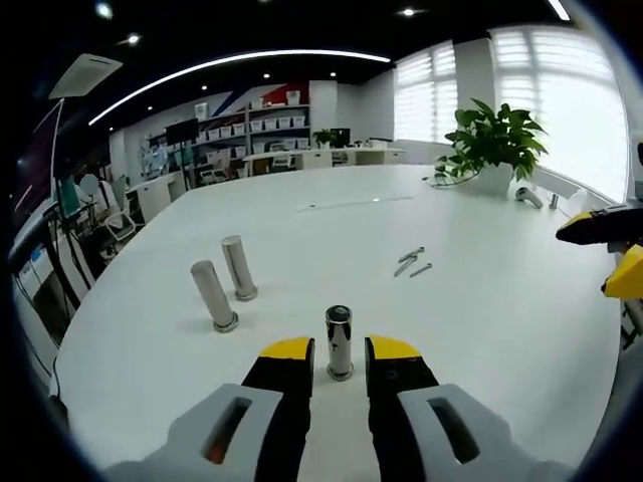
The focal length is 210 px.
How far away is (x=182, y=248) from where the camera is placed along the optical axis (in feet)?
0.989

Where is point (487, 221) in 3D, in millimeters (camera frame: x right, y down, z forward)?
(334, -52, 377)

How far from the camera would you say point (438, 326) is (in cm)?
16.0

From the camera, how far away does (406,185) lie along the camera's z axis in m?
0.637

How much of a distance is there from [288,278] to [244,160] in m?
2.928

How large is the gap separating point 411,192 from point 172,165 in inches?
176.85

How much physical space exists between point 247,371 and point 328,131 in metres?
3.596

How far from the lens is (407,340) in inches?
5.99

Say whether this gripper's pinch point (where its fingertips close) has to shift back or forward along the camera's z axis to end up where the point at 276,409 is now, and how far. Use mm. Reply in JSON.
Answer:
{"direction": "back", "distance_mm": 66}

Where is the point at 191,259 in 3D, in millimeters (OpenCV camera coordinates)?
(-219, 22, 269)

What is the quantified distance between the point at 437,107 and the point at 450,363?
3654mm

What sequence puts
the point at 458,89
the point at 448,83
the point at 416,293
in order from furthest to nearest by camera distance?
the point at 448,83 > the point at 458,89 > the point at 416,293

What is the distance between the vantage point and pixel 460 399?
4.8 cm

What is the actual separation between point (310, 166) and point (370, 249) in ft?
9.091

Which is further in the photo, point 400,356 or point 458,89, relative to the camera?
point 458,89

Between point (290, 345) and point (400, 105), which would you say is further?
point (400, 105)

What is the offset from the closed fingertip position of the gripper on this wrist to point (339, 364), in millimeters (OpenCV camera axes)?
(-1, 16, 3)

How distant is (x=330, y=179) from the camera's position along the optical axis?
736 mm

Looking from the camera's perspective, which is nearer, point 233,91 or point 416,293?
point 416,293

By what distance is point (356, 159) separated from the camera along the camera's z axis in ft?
12.985

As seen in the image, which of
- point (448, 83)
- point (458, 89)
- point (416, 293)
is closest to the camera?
point (416, 293)

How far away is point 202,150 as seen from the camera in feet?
13.189

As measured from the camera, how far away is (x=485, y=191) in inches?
24.78

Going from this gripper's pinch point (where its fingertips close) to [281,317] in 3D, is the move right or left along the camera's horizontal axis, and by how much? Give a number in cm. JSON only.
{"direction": "left", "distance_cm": 5.2}

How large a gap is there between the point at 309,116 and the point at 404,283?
5420mm

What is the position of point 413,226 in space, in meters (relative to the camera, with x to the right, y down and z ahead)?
(0.135, -0.032, 0.350)

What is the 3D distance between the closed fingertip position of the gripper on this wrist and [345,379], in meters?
0.036
